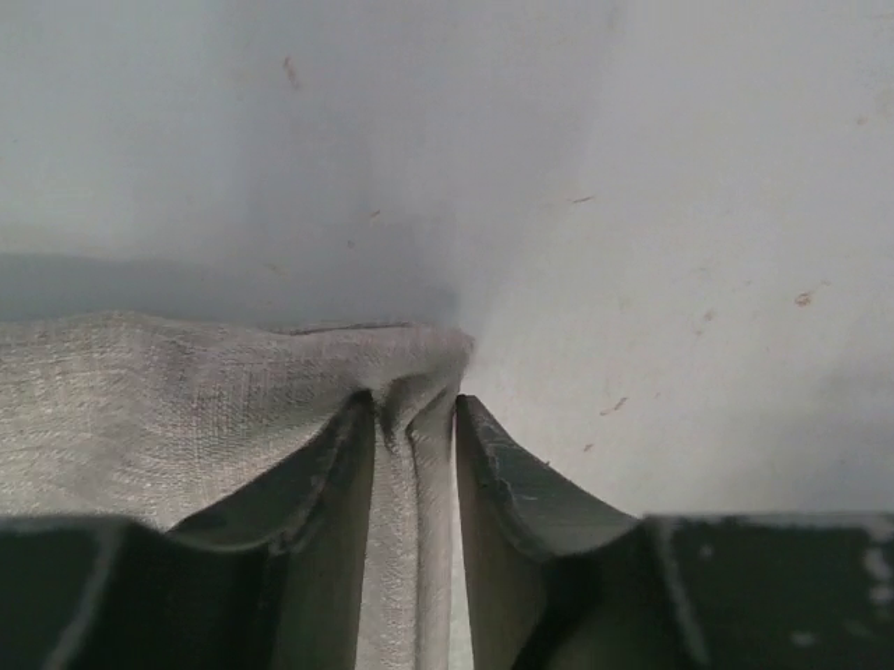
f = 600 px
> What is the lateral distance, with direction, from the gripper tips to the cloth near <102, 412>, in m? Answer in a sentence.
Laterally, the cloth near <102, 412> lies away from the gripper tips by 0.068 m to the left.
